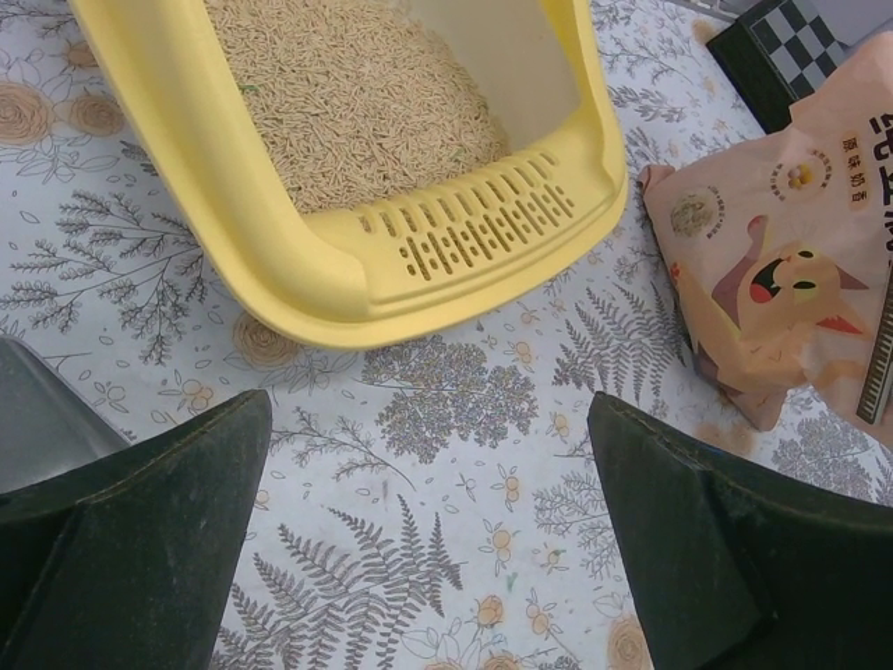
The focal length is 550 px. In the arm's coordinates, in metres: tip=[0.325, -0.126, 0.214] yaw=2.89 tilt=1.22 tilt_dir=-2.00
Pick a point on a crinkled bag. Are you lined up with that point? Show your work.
Crinkled bag: pixel (773, 229)
Spot straight below the gripper: (289, 461)
Gap right in the image: about 0.302 m
Gap up in the image: about 0.165 m
Image right, in the arm's axes = (cos(yaw), sin(yaw)) = (cos(2.89), sin(2.89)) = (-0.969, 0.249)
Image up, in the arm's axes = (-sin(yaw), cos(yaw)) = (-0.249, -0.969)
Move = gap right * image right + gap up * image up = 0.302 * (-0.969, 0.249) + 0.165 * (-0.249, -0.969) = (-0.334, -0.085) m
Target = tip + move = (0.325, -0.126) + (-0.334, -0.085) = (-0.009, -0.211) m
Length of the move = sqrt((-0.334)^2 + (-0.085)^2) = 0.345 m
Lined up (within 0.02 m)? 0.345 >= 0.02, so no
